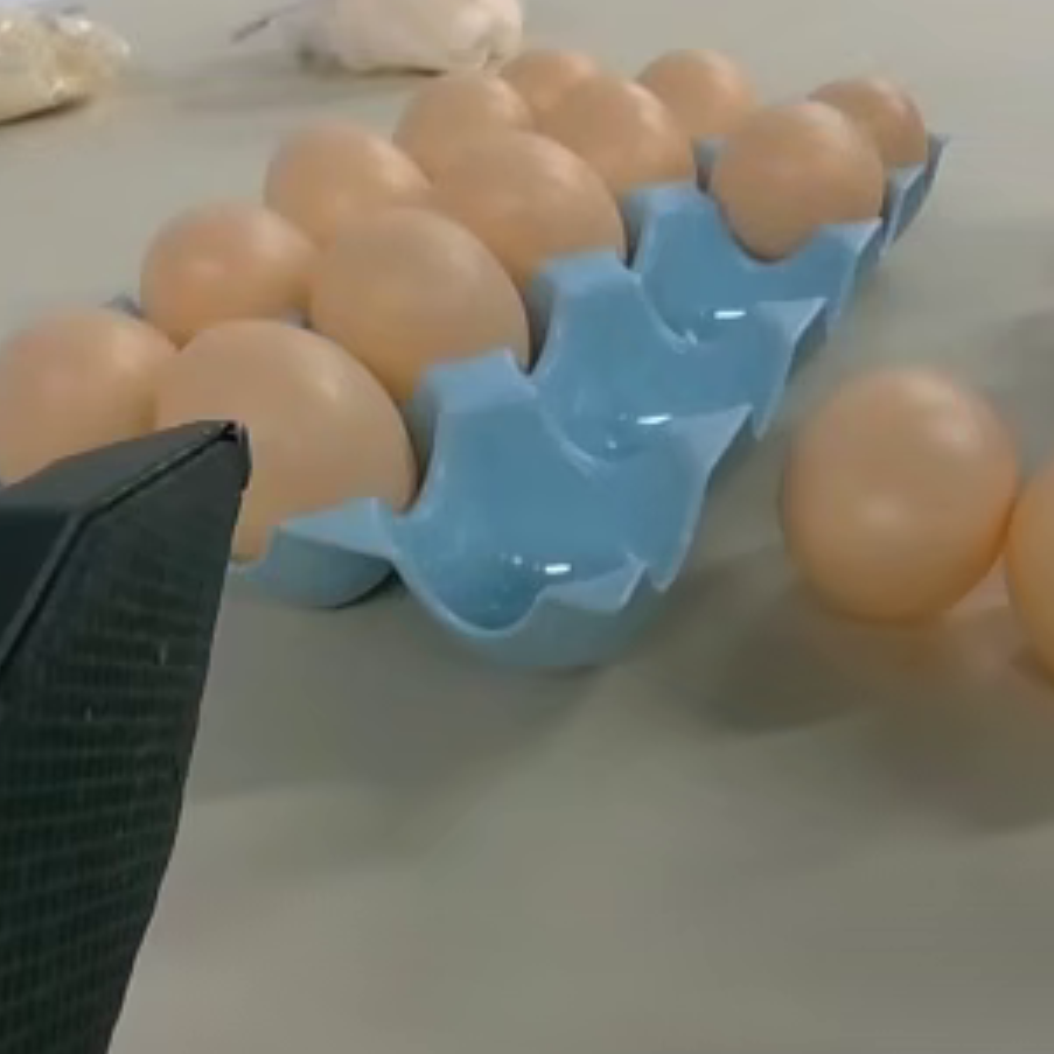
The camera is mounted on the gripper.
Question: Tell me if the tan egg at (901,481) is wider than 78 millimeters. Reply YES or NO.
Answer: NO.

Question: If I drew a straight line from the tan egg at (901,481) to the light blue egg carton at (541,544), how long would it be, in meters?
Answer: 0.059 meters.

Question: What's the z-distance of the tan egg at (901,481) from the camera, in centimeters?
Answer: 21.6 centimeters.

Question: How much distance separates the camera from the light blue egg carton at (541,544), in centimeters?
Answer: 22.6 centimeters.

